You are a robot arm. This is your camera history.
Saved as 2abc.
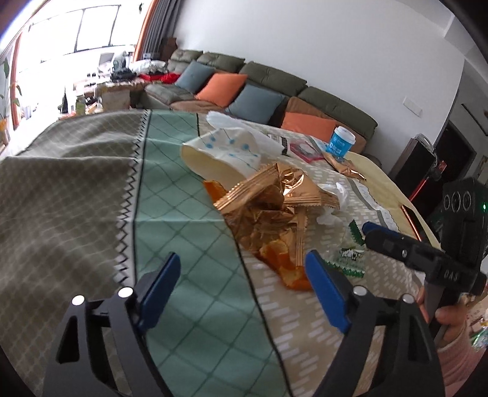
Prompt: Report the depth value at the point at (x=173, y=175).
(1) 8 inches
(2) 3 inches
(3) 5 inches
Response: (1)

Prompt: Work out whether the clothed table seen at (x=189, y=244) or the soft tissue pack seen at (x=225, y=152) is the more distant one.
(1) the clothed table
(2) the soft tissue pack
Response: (2)

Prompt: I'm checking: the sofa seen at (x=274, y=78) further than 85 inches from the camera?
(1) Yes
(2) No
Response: (2)

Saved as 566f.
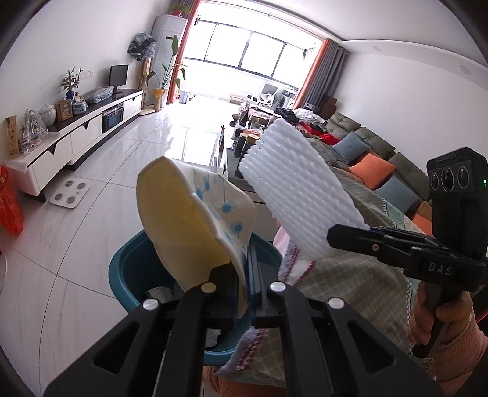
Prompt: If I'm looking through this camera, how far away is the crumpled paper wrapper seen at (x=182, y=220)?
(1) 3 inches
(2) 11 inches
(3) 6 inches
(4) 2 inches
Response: (1)

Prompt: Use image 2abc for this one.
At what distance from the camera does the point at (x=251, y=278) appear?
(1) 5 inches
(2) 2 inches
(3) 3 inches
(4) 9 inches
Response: (1)

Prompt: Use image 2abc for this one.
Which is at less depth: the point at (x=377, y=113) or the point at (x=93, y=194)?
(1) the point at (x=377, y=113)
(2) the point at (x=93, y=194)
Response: (2)

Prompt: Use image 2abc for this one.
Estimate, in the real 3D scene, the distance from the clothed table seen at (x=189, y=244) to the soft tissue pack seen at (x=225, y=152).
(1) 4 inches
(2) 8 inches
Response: (1)

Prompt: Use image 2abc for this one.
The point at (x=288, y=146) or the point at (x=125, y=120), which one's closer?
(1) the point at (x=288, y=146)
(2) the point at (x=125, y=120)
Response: (2)

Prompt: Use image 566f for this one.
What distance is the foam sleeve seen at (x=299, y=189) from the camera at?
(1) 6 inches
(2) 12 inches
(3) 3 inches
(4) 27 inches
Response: (1)

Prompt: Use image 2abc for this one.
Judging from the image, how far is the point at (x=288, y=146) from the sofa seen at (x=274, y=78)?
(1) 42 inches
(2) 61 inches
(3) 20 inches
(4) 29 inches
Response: (2)

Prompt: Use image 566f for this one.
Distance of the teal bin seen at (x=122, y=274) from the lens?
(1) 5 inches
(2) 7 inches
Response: (2)

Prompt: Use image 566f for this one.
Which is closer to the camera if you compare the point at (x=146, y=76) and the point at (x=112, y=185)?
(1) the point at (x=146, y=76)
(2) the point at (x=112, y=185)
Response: (2)

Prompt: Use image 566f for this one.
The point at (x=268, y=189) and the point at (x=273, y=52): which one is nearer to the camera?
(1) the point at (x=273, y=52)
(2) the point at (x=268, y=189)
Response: (2)

